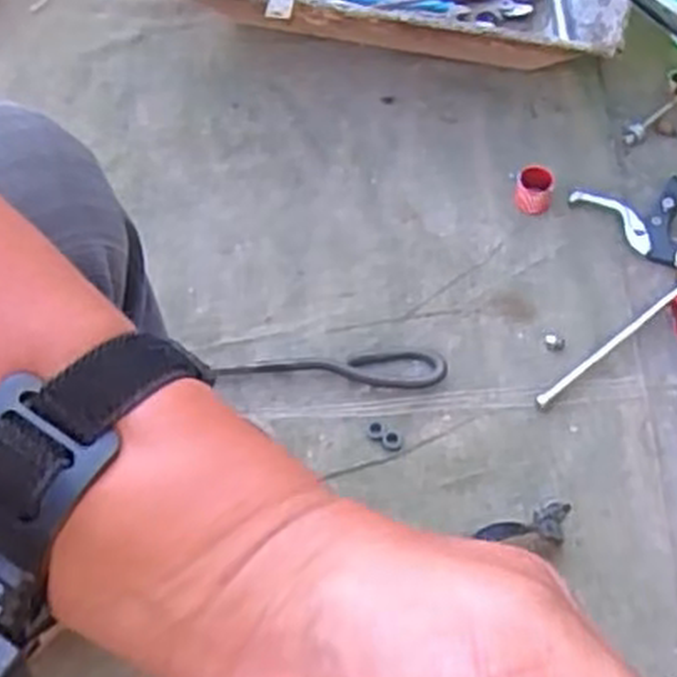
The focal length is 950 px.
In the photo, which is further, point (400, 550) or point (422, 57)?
point (422, 57)

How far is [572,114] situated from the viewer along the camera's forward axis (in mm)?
889

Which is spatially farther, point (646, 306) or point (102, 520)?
point (646, 306)

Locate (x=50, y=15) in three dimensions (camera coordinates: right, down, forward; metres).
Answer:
(-0.317, -0.355, 1.023)

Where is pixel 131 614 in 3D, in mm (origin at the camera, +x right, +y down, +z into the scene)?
(-52, 67, 264)

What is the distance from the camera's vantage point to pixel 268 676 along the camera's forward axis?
0.25 meters

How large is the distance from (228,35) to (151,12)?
9.1cm

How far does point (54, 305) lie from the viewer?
0.909 feet

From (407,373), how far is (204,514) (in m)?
0.55

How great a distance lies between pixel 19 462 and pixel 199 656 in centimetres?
6.5

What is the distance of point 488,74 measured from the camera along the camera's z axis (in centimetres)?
91.0

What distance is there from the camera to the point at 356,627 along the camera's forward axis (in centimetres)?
23.5

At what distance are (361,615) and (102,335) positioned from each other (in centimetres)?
10.6

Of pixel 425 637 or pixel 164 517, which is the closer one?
pixel 425 637

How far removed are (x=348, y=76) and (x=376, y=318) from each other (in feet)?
0.87

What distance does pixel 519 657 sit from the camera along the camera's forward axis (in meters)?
0.23

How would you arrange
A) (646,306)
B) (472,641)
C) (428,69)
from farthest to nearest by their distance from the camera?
(428,69) → (646,306) → (472,641)

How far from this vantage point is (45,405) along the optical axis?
262 millimetres

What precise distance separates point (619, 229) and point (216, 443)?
0.64 meters

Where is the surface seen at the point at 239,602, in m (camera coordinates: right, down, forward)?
(-0.023, 0.063, 0.254)

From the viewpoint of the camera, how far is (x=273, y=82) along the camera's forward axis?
92.7cm

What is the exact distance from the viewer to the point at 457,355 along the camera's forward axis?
0.82m

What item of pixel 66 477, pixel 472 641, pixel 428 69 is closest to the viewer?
pixel 472 641
